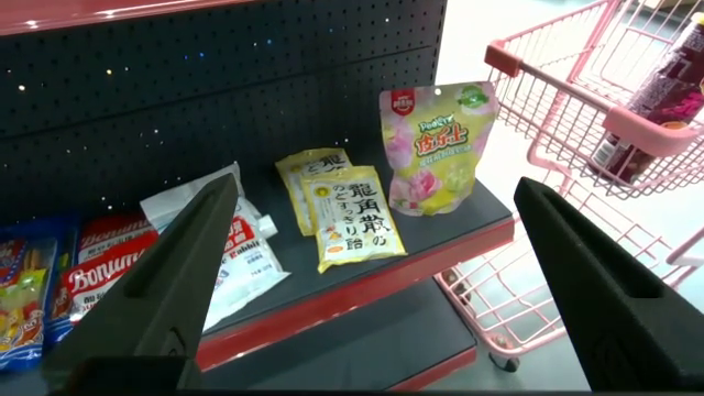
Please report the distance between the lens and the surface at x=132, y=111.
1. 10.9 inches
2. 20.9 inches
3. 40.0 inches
2.
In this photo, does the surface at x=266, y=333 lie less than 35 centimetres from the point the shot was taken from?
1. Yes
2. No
2.
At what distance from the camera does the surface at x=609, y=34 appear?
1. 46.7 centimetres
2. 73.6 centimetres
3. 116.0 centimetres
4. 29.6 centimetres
2.
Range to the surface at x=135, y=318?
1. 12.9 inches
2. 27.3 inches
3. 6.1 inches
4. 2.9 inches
4.
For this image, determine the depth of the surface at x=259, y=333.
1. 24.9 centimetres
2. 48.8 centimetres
2.
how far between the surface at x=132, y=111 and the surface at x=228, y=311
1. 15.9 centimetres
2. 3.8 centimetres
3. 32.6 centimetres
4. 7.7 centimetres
3.
